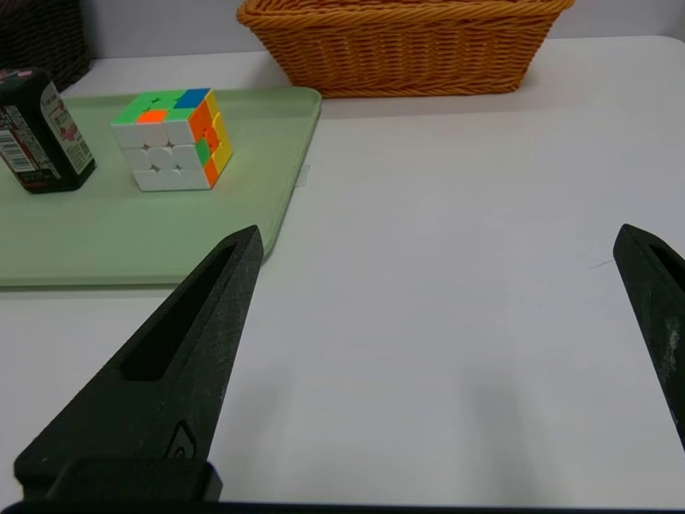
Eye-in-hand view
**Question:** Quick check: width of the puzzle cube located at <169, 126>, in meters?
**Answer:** 0.077 m

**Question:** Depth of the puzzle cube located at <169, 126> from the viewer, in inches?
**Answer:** 12.2 in

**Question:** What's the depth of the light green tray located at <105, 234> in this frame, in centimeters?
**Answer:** 30.8 cm

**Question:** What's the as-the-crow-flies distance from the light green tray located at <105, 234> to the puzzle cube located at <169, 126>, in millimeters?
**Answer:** 84 mm

